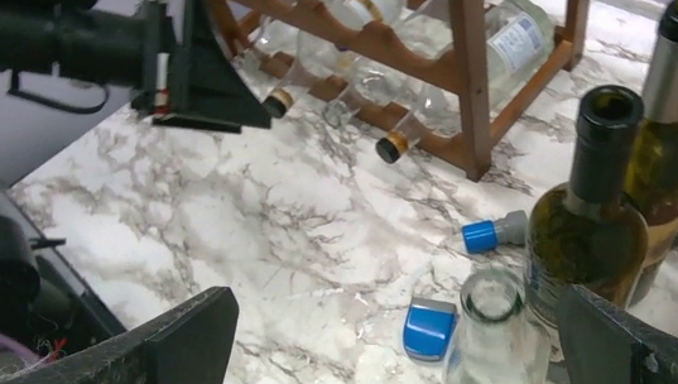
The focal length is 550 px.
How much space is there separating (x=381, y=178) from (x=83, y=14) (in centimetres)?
32.3

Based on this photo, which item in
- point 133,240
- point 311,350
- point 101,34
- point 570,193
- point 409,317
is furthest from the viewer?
point 133,240

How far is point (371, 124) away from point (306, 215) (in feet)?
0.477

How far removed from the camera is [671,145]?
310mm

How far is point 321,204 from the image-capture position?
625 mm

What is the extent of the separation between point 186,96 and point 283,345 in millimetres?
247

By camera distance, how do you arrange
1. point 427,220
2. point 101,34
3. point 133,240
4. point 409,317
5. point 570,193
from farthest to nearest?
1. point 133,240
2. point 427,220
3. point 409,317
4. point 101,34
5. point 570,193

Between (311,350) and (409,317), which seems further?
(311,350)

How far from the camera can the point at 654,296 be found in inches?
18.12

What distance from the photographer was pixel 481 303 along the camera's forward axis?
24.0cm

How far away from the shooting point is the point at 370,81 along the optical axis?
2.325 feet

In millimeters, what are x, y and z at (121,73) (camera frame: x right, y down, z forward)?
(-160, -87, 440)

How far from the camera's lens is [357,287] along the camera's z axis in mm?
549

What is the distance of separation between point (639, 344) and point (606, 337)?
14mm

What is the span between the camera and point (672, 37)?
267 mm

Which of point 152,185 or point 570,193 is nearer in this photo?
point 570,193

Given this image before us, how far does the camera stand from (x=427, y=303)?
495mm

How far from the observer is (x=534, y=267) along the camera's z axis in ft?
1.061

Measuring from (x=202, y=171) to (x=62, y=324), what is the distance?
22.7 centimetres

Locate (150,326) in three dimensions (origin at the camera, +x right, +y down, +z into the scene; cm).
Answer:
(-3.8, 2.8, 11.7)

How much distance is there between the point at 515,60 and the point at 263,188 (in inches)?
12.73

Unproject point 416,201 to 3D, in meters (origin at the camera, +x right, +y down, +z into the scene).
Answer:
(0.085, 0.011, 0.595)

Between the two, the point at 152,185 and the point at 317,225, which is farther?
the point at 152,185
